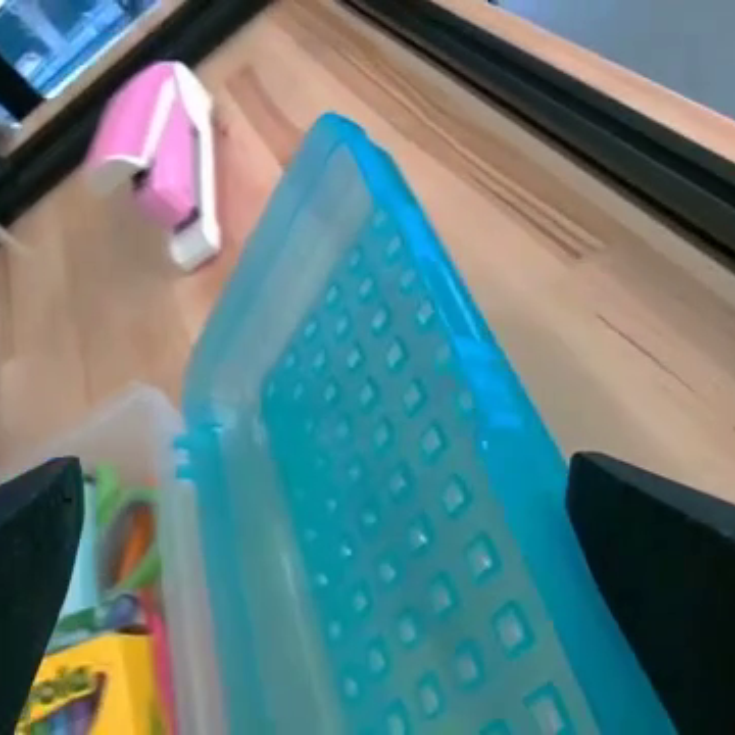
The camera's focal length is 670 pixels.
Say whether the arm needs to shift left or right to align with the yellow-green crayon box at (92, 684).
Options: right | left
left
Distance from the jaw tips to the yellow-green crayon box along the approach axis?
Options: 861 mm | 187 mm | 87 mm | 401 mm
87 mm
To aim the TCP right at the yellow-green crayon box, is that up or down in the image?
Options: down | up
down
